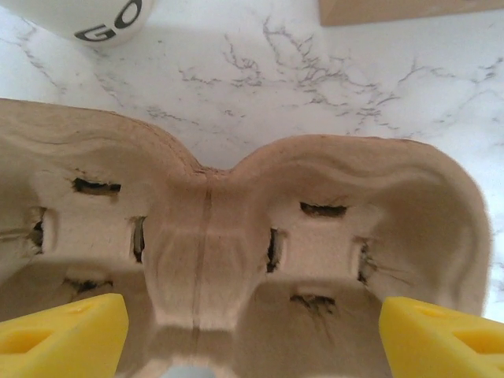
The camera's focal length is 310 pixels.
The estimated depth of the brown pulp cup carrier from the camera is twelve centimetres.
